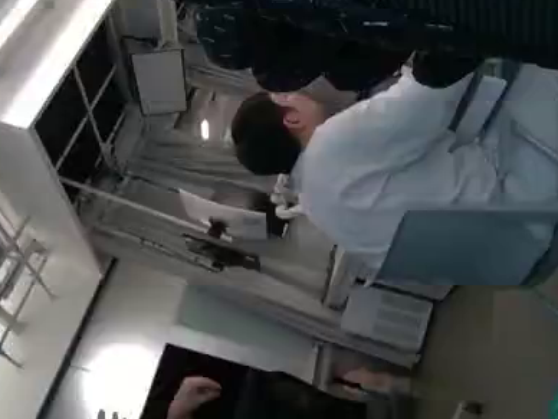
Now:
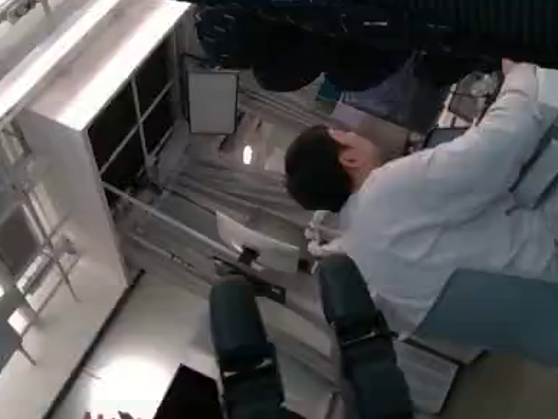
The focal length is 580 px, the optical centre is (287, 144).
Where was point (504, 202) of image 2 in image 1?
[445, 141]
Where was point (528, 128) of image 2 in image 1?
hidden
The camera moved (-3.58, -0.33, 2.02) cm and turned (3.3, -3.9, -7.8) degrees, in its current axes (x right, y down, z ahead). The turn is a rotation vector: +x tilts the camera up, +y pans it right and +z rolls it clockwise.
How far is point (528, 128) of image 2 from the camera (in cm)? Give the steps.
In image 1: hidden, so can't triangulate
Depth by eye ≈ 115.3 cm
